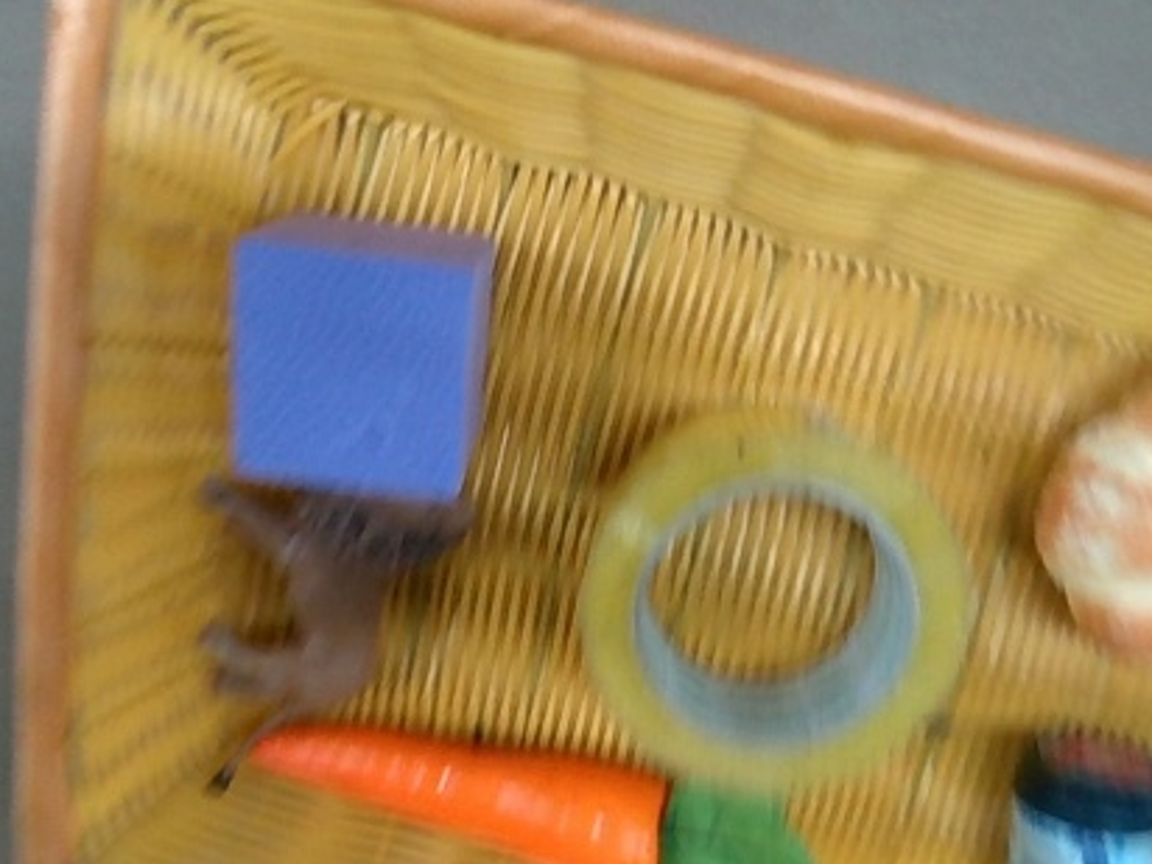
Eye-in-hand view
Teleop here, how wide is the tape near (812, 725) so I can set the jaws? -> Approximately 113mm.
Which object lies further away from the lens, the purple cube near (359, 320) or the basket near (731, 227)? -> I'd go with the basket.
